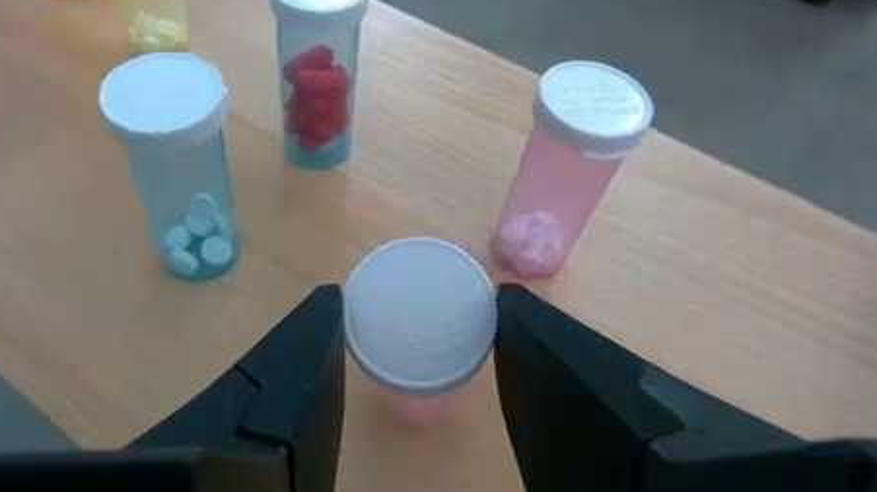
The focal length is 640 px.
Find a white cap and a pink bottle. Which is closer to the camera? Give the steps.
White cap: at (419, 292), depth ≈ 10.6 cm
Pink bottle: at (592, 105), depth ≈ 14.4 cm
Comparison: 10.6 < 14.4
Answer: white cap
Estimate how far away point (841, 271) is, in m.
0.198
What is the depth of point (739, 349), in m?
0.179
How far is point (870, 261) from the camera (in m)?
0.201
